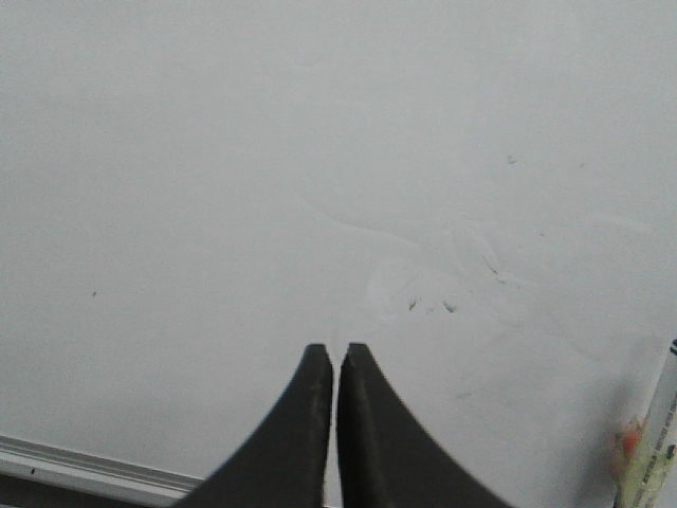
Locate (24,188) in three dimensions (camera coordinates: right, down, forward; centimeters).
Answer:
(-13.9, -2.0, 23.4)

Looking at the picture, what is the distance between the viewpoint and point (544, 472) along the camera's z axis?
267 millimetres

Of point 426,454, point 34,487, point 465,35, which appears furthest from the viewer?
point 34,487

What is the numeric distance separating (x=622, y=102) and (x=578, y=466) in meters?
0.178

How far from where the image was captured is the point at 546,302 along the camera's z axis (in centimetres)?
24.7

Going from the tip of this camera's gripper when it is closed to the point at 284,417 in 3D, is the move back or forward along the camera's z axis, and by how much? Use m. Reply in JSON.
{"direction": "back", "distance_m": 0.035}

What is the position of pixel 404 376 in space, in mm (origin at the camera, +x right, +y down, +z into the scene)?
(32, 70, 255)

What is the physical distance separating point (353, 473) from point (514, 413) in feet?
0.680

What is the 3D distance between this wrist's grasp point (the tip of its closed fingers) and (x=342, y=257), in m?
0.128

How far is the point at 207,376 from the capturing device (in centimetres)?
25.5

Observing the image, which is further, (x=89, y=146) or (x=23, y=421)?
(x=23, y=421)

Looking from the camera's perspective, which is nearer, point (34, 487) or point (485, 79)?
point (485, 79)

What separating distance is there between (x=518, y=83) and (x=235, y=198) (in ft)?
0.441

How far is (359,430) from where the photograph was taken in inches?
3.14

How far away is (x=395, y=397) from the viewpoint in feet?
0.292

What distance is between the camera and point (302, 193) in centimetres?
23.6

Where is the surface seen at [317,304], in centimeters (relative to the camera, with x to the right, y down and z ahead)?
(-1.0, 3.4, 24.7)

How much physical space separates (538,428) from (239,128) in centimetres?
20.5

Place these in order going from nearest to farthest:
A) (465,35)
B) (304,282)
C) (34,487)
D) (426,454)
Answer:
(426,454) → (465,35) → (304,282) → (34,487)

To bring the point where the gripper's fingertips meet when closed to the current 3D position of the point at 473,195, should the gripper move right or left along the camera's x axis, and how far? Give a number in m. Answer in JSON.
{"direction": "right", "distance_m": 0.061}

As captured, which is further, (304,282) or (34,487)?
(34,487)

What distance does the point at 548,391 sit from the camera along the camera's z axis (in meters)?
0.257

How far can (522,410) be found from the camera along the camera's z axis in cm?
25.9

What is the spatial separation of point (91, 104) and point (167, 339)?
112mm

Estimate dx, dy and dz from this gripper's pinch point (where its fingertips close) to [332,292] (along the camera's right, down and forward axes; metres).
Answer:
(-0.003, -0.005, 0.130)

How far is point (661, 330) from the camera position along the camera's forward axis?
0.821 feet

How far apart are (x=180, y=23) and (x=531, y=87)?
0.152 meters
